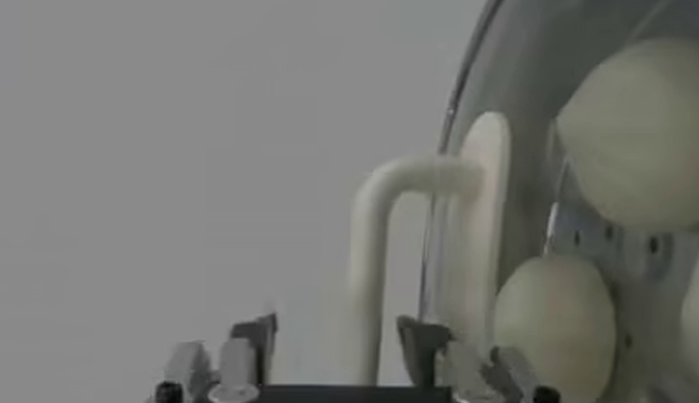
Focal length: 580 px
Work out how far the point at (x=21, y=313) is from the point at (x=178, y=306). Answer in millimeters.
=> Around 141 mm
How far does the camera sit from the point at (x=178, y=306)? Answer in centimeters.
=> Around 53.5 cm
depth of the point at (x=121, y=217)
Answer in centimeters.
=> Around 53.2 cm
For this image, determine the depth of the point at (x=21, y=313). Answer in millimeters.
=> Around 509 mm
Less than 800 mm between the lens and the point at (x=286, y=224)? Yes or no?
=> Yes
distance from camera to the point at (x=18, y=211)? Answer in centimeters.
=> Around 51.6 cm
